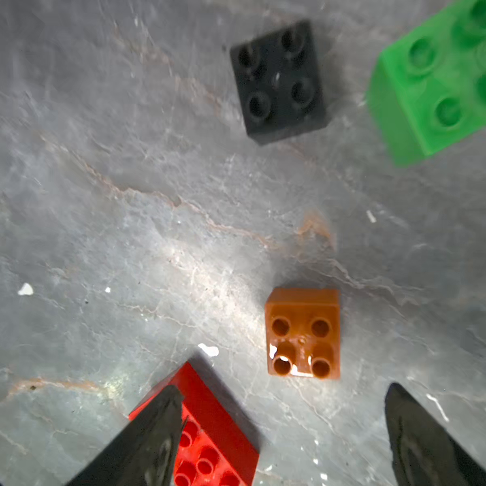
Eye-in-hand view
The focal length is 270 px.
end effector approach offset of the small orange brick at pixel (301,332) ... 0.9 in.
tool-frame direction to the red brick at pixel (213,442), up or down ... Down.
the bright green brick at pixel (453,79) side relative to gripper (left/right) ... Right.
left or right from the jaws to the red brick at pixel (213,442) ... Left.
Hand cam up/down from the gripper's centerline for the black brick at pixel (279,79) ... Up.
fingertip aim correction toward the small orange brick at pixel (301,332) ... Right by 0.3 in and up by 0.2 in.
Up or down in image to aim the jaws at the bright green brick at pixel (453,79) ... Up.
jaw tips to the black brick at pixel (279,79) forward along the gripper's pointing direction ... 2.1 in.
